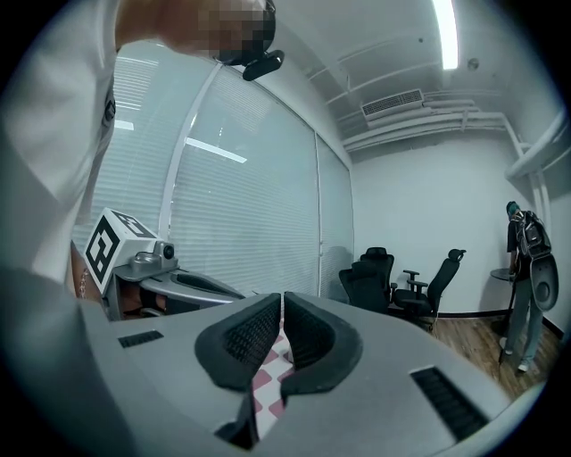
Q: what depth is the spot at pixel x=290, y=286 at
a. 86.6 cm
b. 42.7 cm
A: a.
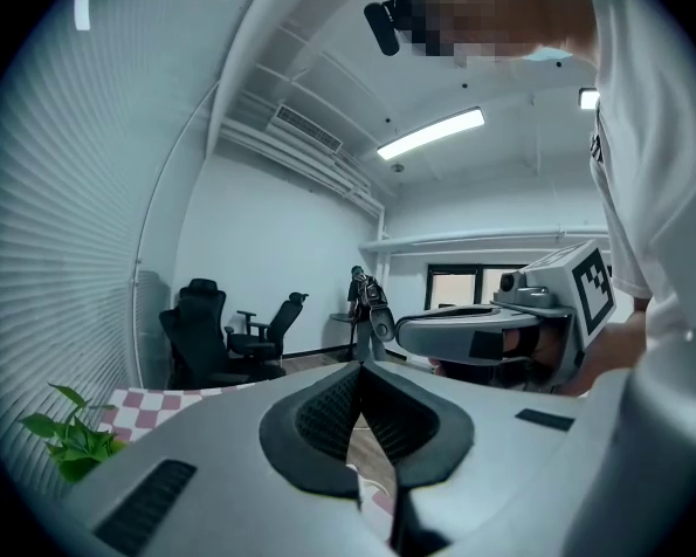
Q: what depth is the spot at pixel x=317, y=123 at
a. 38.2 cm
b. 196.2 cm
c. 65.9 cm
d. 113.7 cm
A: b.
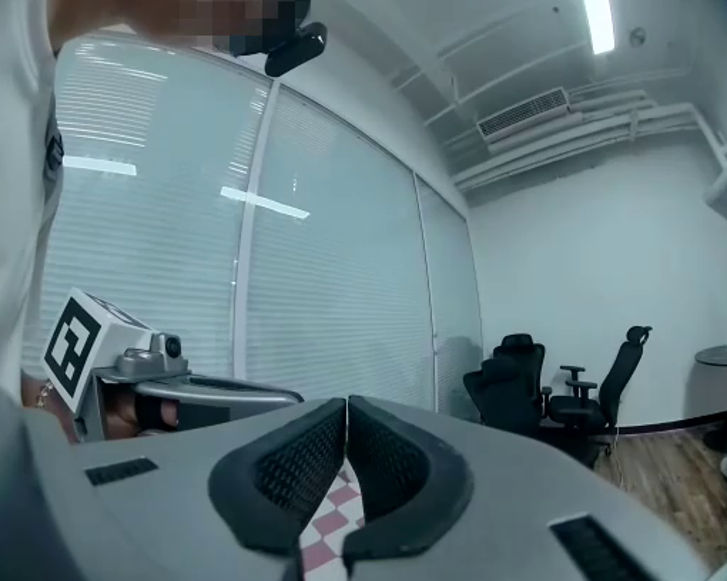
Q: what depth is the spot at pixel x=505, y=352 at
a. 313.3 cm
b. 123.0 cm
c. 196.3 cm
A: c.
